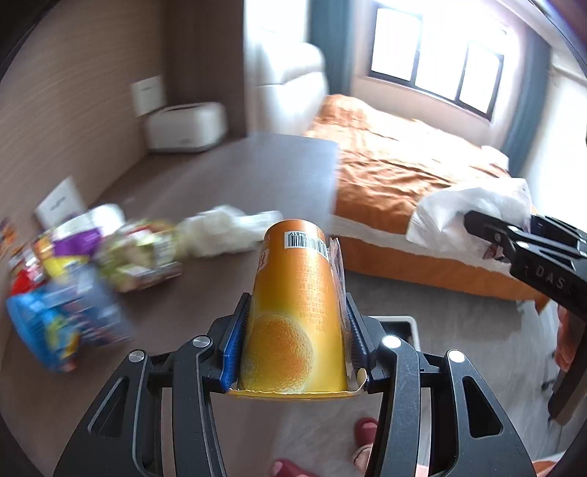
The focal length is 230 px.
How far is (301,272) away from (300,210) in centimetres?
20.6

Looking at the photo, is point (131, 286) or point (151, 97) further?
point (151, 97)

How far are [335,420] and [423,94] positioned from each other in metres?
2.803

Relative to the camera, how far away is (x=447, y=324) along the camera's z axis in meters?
0.972

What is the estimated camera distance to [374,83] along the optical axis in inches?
71.32

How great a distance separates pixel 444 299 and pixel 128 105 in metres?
1.561

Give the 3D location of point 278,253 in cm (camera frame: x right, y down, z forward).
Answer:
(-0.8, 0.3, 11.0)

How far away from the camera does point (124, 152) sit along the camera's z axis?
350 millimetres

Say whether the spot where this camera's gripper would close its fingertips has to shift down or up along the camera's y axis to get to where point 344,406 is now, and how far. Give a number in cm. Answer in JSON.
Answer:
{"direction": "down", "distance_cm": 62.0}

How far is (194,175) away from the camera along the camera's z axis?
0.356 meters

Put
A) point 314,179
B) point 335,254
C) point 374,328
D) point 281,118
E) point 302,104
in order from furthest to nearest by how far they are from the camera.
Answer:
1. point 302,104
2. point 281,118
3. point 314,179
4. point 335,254
5. point 374,328

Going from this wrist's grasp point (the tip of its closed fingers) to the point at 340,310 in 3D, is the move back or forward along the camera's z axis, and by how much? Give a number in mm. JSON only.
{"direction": "back", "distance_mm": 33}

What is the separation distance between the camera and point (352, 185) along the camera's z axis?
818 millimetres

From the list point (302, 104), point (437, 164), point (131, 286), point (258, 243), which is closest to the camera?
point (131, 286)

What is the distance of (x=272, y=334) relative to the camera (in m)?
0.080

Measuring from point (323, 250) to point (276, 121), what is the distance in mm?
718

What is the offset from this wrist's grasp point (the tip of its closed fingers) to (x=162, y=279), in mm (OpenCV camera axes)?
(-125, -4, 57)

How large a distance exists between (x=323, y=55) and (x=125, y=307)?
2.438 meters

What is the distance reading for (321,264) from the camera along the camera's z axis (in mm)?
109

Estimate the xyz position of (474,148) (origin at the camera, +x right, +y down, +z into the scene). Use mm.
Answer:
(1852, -1008, 1596)

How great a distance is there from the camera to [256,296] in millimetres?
98

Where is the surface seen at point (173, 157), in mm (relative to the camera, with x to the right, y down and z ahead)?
(-258, -190, 408)

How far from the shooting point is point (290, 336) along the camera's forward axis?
0.079 m

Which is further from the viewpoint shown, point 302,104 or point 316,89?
point 316,89

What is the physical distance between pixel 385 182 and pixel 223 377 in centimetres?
96.7

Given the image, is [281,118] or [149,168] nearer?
[149,168]

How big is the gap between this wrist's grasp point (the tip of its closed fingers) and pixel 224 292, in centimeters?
10.5
